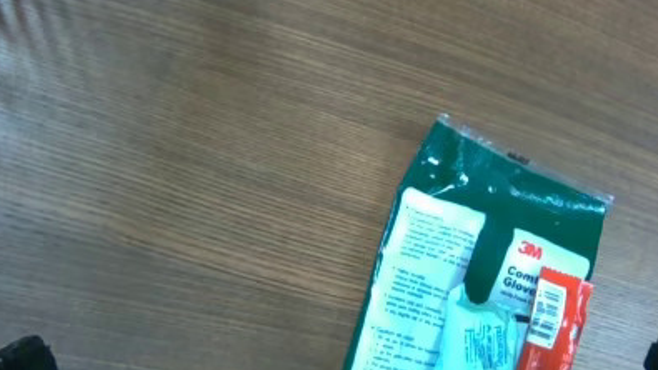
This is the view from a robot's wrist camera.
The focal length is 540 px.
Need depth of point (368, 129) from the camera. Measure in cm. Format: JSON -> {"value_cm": 30.8}
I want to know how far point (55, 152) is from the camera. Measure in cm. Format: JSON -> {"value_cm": 27.5}
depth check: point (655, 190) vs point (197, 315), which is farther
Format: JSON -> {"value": "point (655, 190)"}
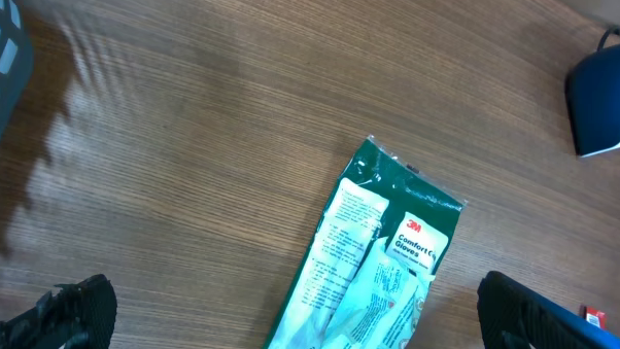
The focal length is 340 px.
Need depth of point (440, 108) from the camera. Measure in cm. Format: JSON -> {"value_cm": 35.5}
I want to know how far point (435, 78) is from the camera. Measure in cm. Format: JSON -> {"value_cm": 35.6}
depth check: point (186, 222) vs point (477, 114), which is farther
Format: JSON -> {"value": "point (477, 114)"}
